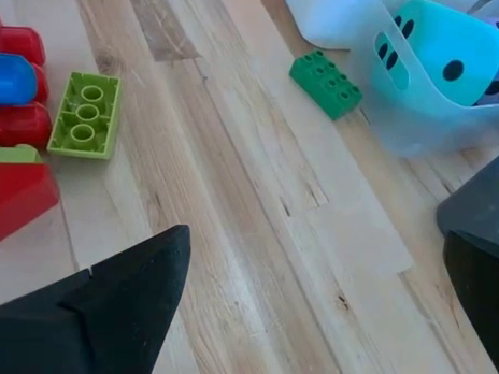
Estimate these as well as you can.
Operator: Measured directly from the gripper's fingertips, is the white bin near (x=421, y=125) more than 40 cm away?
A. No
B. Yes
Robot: A
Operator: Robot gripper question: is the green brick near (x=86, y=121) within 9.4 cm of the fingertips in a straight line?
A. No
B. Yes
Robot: A
